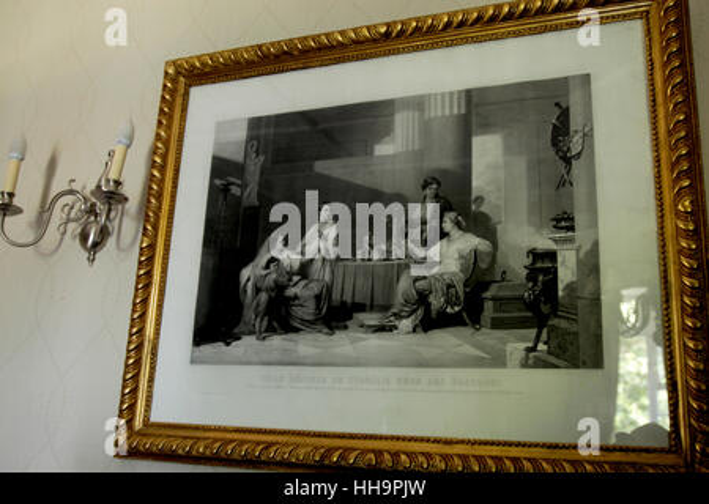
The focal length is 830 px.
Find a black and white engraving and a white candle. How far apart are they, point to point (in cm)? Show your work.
Black and white engraving: pixel (407, 233), depth ≈ 149.7 cm
White candle: pixel (120, 151), depth ≈ 164.0 cm
Offset in the image plane ≈ 58.2 cm
Depth offset = 164.0 - 149.7 = 14.3 cm
Distance = √(offset in the image plane² + depth offset²) = √(58.2² + 14.3²) = 59.9 cm
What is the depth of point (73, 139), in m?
1.854
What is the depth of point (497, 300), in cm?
141.8
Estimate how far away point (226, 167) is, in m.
1.660
